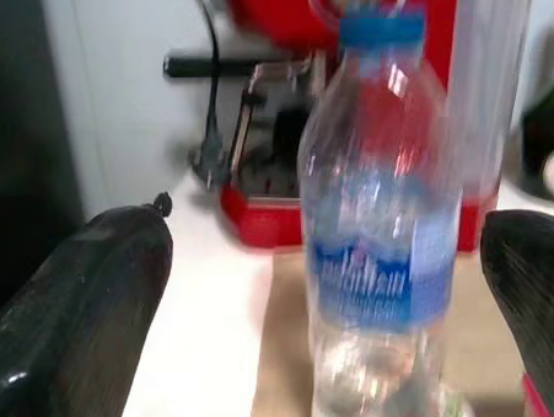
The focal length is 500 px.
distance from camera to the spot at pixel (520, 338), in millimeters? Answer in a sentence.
Measured from the camera, the spot at pixel (520, 338) is 88 millimeters away.
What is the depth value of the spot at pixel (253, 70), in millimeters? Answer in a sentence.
From where the picture was taken, the spot at pixel (253, 70) is about 436 millimeters away.
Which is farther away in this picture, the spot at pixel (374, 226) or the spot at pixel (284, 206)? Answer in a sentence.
For the spot at pixel (374, 226) versus the spot at pixel (284, 206), the deeper object is the spot at pixel (284, 206).
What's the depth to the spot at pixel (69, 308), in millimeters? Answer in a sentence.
The camera is separated from the spot at pixel (69, 308) by 63 millimeters.
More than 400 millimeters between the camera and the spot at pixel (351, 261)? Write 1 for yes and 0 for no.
0
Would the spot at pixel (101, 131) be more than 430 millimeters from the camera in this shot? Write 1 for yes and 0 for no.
1
